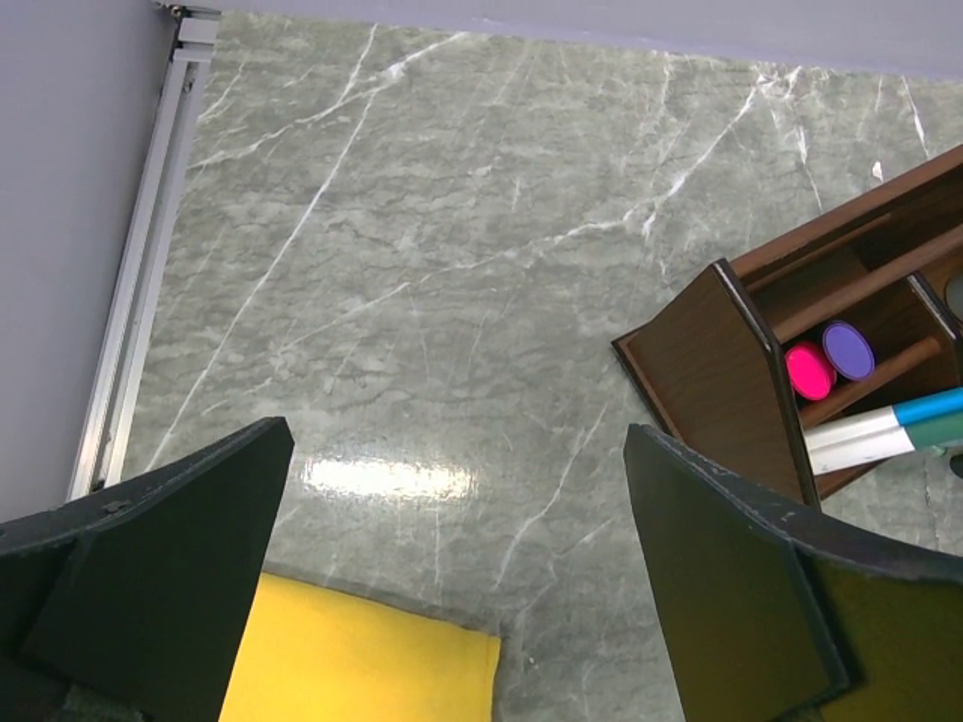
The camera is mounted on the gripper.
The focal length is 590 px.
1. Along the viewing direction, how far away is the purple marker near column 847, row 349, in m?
Approximately 0.248 m.
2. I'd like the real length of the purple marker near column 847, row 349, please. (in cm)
2.6 cm.
